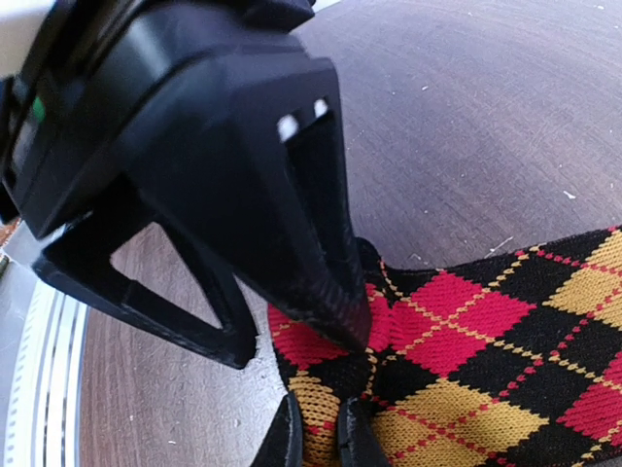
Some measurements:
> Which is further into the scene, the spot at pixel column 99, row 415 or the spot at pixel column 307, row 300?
spot at pixel column 99, row 415
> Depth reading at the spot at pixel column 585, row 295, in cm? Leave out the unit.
8.0
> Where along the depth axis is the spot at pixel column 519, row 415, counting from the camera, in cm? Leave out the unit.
7.2
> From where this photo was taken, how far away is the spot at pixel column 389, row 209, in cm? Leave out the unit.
14.6
